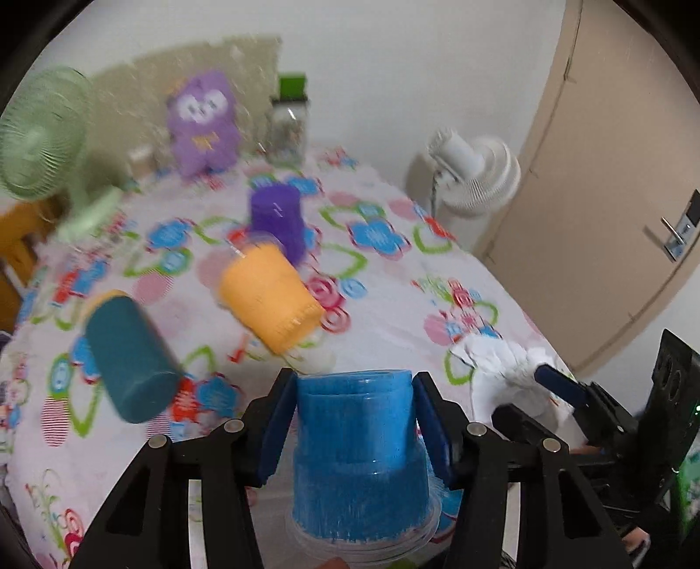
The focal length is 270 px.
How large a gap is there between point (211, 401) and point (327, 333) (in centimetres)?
11.9

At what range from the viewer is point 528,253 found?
103.4 centimetres

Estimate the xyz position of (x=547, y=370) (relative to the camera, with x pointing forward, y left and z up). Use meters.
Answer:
(0.183, -0.167, -0.056)

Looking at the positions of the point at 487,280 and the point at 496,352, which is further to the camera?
the point at 487,280

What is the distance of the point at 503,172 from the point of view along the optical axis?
57.1 cm

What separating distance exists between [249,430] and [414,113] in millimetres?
837

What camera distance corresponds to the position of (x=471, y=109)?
2.162 ft

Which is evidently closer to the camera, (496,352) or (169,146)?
(496,352)

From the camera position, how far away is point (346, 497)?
8.1 centimetres

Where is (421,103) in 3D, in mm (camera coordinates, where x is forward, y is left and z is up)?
(600, -198, 581)

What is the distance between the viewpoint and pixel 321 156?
51.4 cm

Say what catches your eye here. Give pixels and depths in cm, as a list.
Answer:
- teal cup (127,355): 14.1 cm
- blue cup (359,455): 8.7 cm
- orange cup (271,302): 19.0 cm
- purple cup (276,219): 23.4 cm

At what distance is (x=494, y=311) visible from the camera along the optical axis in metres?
0.294

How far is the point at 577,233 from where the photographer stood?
778 mm

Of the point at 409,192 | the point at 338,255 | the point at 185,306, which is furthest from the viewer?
the point at 409,192

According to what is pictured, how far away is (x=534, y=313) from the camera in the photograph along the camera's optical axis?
3.566 ft

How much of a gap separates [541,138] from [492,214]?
1.586 feet

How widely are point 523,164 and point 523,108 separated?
0.271 metres
